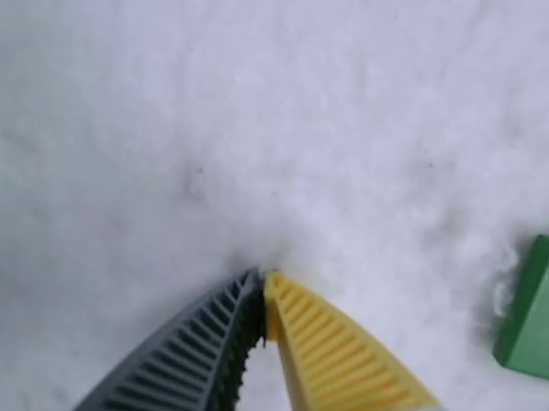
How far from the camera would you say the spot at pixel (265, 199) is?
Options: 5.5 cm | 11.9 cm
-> 11.9 cm
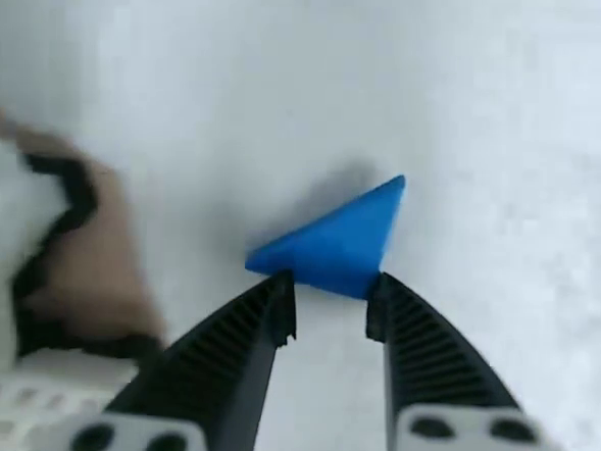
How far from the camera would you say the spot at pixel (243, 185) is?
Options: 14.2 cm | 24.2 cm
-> 14.2 cm
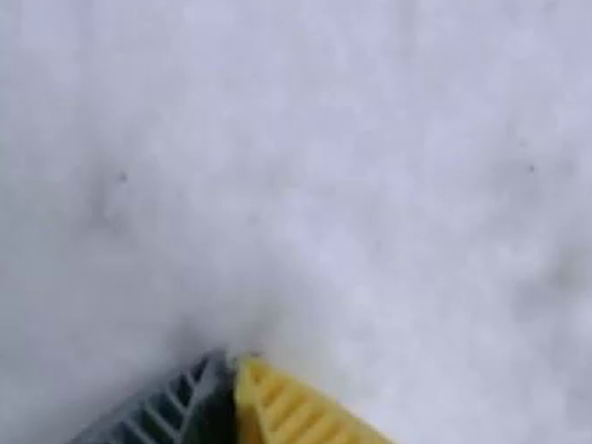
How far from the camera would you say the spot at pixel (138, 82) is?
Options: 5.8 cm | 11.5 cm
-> 11.5 cm
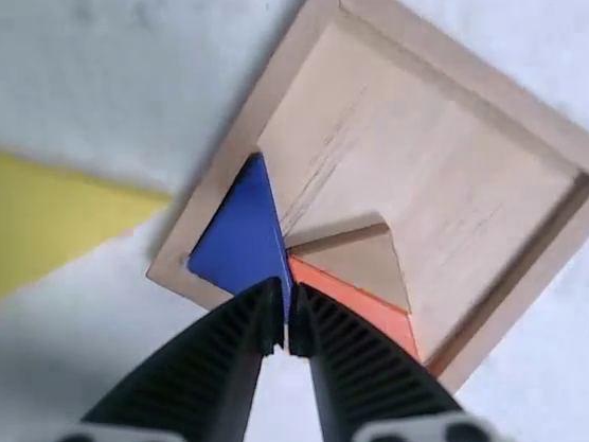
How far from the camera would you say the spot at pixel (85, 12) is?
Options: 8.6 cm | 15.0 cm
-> 15.0 cm
